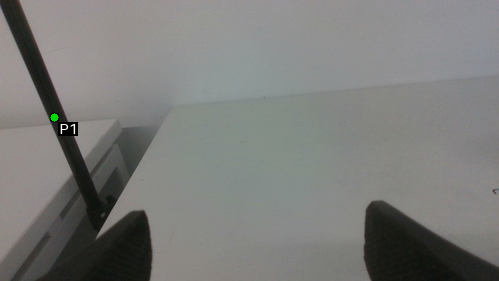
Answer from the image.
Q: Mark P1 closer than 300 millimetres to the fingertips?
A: no
